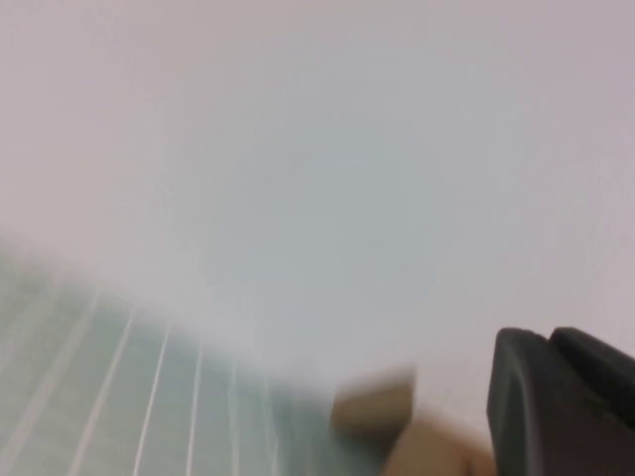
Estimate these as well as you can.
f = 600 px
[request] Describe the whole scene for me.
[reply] The view is very blurry, with a large pale grey-white area filling the top and middle. At the lower left is a grey-green surface with lighter stripes running across it, and at the lower right are some brown shapes. A dark, rounded shape, probably part of the gripper, sticks in at the bottom right corner.
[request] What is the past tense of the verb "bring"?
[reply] The past tense of "bring" is "brought".
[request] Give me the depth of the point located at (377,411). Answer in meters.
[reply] I'd say 0.672 metres.
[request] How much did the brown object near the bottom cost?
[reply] Can't tell from the photo.
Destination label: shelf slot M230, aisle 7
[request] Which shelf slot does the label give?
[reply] The label gives shelf slot M230.
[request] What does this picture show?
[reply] It shows a blurry close view of a pale surface above a striped grey-green area, with brown shapes and a dark gripper-like part at the lower right.
